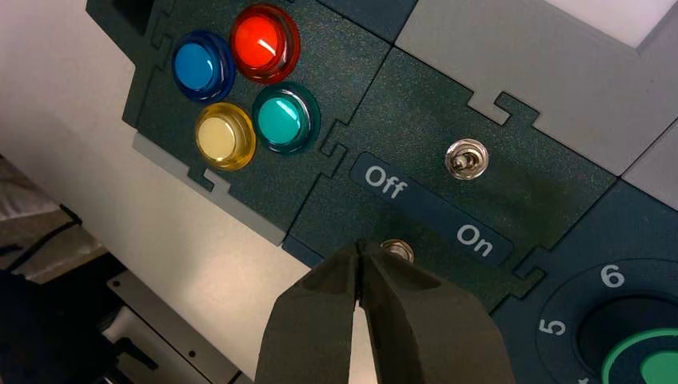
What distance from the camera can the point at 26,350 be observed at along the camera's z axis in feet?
0.99

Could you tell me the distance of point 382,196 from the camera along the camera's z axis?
161 mm

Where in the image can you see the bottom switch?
(400,249)

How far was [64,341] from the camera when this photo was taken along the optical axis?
1.098 feet

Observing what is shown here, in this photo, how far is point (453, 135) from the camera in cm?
14.6

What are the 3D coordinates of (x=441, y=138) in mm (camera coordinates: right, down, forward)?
(45, -23, 148)

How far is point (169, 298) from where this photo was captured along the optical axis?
1.104 ft

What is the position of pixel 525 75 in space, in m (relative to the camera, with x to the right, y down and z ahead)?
(0.075, -0.045, 0.134)

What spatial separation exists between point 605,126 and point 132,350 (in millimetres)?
482

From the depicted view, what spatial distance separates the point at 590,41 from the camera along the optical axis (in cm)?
12.6

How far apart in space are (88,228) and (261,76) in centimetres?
30.3

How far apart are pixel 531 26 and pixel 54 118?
0.39 metres

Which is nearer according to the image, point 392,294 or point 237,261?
point 392,294

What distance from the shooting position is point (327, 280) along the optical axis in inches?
3.76

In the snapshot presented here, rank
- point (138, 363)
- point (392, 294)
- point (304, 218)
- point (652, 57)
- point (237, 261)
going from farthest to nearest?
point (138, 363) → point (237, 261) → point (304, 218) → point (652, 57) → point (392, 294)

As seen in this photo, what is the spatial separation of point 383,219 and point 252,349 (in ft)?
0.77

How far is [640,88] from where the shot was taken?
0.410 feet

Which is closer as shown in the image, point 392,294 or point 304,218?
point 392,294
